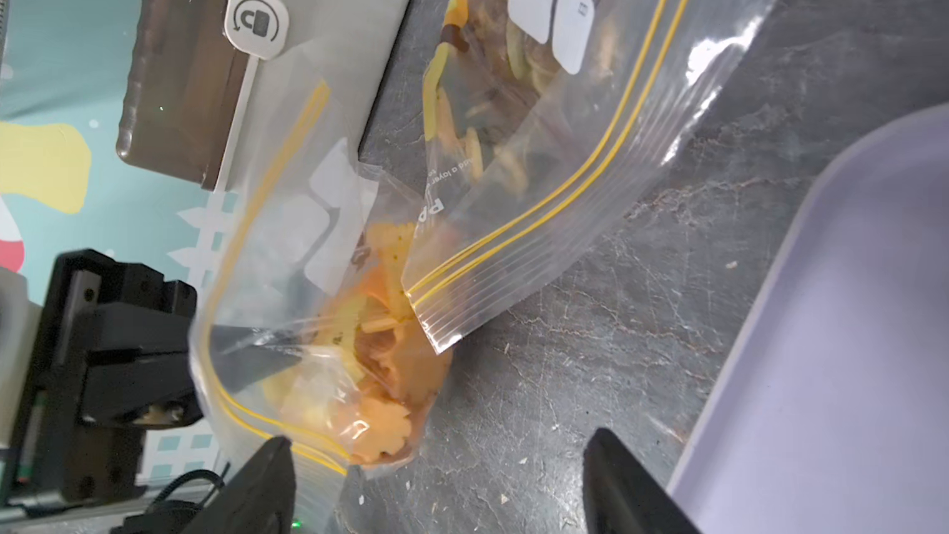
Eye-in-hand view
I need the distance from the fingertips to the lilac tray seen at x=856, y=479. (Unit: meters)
0.125
